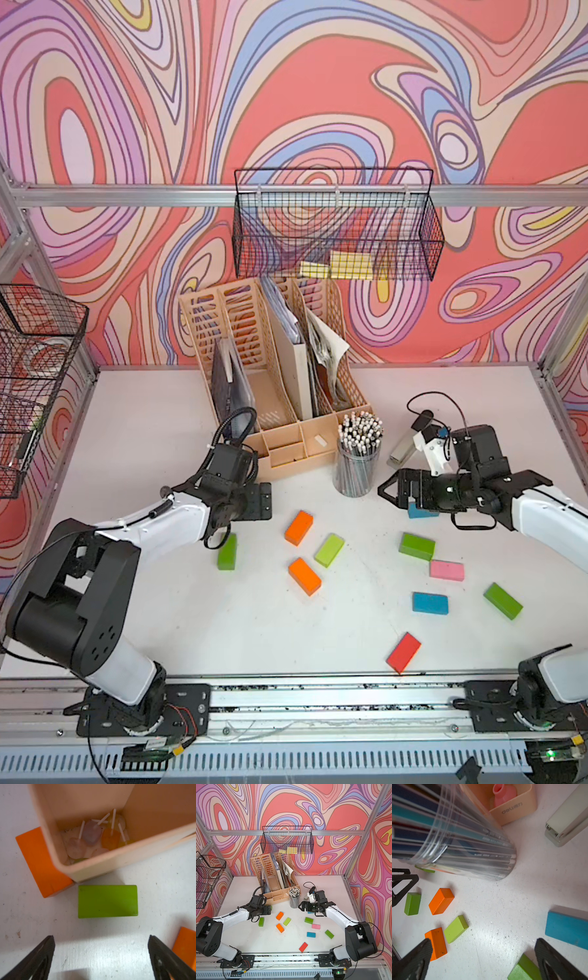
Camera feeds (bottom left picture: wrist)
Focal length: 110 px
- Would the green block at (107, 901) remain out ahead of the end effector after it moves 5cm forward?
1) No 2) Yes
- 1
